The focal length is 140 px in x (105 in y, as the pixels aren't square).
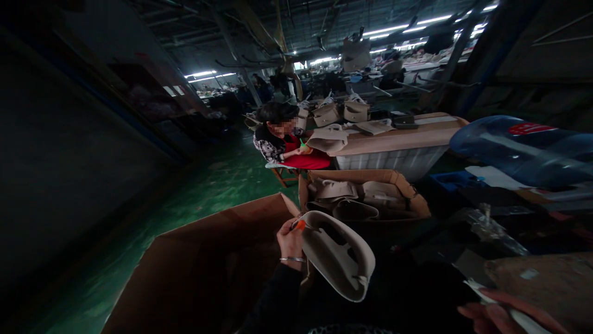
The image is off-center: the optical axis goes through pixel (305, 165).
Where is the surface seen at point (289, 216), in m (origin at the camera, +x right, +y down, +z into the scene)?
(-0.091, 0.387, 0.826)

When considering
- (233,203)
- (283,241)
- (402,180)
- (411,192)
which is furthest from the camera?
(233,203)

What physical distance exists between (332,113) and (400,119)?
1.925 ft

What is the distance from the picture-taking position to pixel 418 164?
1.075 metres

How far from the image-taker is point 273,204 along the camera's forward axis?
2.431 ft

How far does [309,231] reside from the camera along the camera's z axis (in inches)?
19.21

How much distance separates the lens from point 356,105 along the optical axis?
132.1 centimetres

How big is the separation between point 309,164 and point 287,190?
529mm

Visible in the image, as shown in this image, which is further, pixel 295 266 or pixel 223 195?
pixel 223 195

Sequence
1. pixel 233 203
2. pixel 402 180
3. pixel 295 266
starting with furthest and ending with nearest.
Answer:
pixel 233 203, pixel 402 180, pixel 295 266

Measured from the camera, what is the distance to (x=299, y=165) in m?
1.059

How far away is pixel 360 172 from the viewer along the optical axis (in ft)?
3.497

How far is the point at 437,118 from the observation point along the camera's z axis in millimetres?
1100

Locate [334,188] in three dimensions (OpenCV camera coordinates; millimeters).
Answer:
(203, 212, 1011)

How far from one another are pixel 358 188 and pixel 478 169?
1.066 meters

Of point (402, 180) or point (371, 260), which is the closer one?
point (371, 260)

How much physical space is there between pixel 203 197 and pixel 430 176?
2202 mm

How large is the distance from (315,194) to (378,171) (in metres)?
0.495

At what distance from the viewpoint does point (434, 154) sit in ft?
3.276

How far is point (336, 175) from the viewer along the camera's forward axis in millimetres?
1087

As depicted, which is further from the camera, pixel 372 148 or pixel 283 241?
pixel 372 148

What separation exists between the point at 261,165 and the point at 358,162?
126.8 centimetres

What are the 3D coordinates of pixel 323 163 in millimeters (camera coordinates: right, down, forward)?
(137, -14, 1092)
